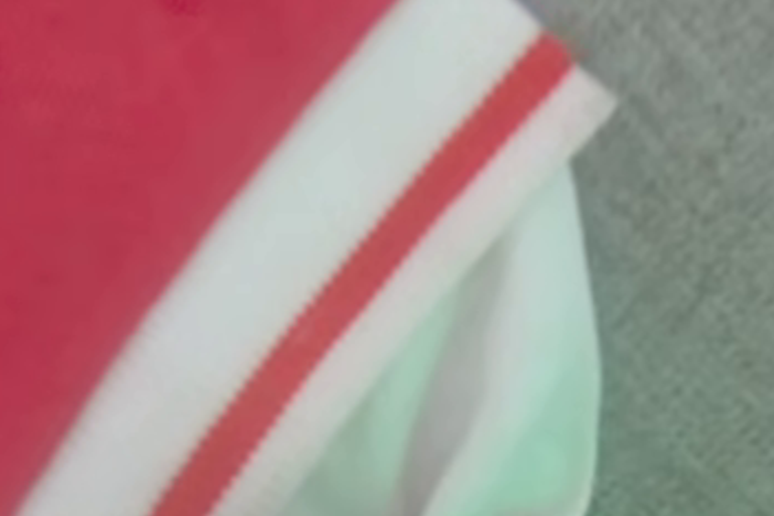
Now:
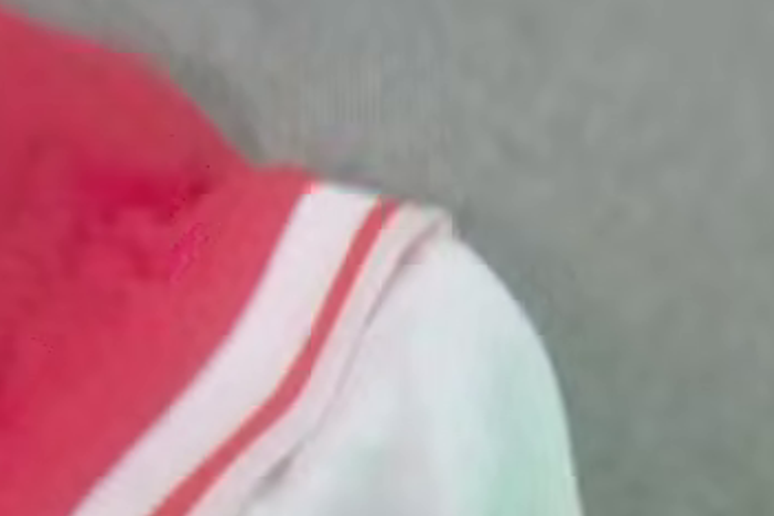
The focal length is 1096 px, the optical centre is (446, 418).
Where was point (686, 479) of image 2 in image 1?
out of view
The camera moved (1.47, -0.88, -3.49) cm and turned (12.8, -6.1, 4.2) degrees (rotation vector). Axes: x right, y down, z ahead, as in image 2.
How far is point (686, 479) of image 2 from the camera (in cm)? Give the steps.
Match in image 1: out of view, so can't triangulate
Depth ≈ 14.0 cm
